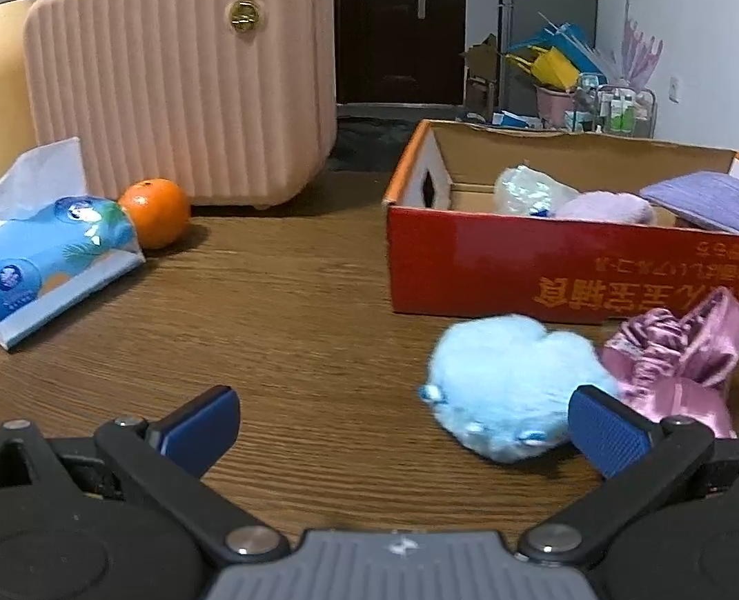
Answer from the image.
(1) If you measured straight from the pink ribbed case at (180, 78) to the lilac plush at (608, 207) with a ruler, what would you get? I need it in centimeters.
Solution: Approx. 35.6 cm.
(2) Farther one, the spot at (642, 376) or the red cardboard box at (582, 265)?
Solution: The red cardboard box at (582, 265).
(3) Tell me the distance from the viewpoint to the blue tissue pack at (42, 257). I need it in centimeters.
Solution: Approx. 29.4 cm.
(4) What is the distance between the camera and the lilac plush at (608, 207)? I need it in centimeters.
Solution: Approx. 32.7 cm.
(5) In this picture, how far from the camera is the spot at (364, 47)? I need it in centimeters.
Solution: Approx. 432.9 cm.
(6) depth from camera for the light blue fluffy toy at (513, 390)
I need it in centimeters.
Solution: Approx. 20.2 cm.
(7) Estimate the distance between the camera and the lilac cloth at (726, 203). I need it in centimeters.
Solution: Approx. 30.4 cm.
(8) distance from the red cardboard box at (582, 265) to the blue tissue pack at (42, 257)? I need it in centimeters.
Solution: Approx. 33.8 cm.
